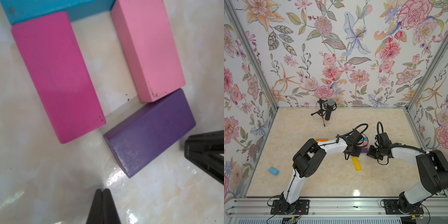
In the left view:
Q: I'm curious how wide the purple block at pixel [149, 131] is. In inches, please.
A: 1.2 inches.
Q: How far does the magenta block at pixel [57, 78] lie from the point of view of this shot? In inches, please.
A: 2.8 inches.
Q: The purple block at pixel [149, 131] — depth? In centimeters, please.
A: 9.0 centimeters.
